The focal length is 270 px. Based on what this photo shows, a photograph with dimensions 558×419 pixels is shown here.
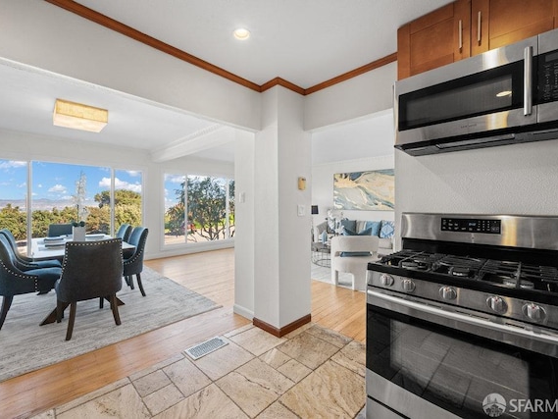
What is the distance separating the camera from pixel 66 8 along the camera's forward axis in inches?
60.7

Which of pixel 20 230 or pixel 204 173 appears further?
pixel 204 173

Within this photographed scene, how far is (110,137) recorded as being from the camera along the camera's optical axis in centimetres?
501

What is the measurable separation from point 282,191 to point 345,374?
1.64 meters

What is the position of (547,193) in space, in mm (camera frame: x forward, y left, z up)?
(1512, -1442, 84)

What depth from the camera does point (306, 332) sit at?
9.00 feet

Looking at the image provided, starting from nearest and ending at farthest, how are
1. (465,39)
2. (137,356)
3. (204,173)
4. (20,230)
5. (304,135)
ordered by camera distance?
1. (465,39)
2. (137,356)
3. (304,135)
4. (20,230)
5. (204,173)

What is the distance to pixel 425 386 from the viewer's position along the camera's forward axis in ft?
4.44

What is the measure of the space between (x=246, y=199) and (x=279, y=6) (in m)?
1.87

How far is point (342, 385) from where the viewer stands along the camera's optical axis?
6.38 ft

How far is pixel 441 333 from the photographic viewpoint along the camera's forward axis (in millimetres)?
1286

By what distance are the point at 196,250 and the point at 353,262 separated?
465cm

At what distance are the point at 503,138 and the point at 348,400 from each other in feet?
6.05

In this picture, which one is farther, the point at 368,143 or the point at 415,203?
the point at 368,143

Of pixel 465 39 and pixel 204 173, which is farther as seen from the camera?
pixel 204 173

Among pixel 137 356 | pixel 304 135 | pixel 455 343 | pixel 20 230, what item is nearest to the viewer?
pixel 455 343

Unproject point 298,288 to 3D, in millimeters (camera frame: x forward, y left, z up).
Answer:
(2870, -202, -842)

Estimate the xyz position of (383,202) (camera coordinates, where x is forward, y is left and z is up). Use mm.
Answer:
(7066, -2702, 178)

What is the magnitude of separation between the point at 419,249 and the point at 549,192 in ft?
2.36

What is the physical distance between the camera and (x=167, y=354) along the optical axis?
90.8 inches

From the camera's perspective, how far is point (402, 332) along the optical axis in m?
1.41

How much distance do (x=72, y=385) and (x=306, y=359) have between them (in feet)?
5.85

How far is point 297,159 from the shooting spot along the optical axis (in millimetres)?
2846
